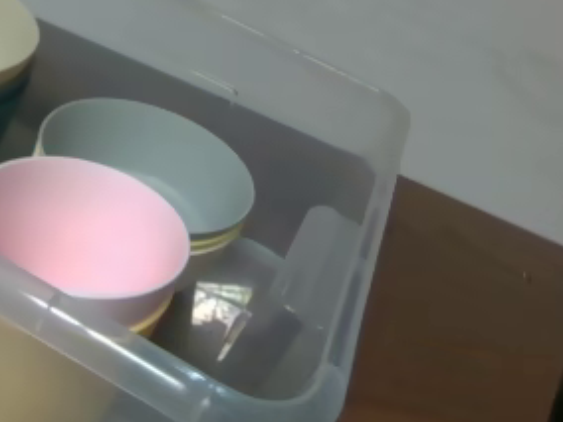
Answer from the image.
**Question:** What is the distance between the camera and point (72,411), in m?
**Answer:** 0.159

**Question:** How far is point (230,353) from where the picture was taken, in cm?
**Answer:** 34.7

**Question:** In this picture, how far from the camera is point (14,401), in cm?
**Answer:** 16.8

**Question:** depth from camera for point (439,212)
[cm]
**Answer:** 58.2

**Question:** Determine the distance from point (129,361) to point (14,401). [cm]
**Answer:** 5.4

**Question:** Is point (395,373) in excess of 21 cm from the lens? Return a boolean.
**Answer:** true

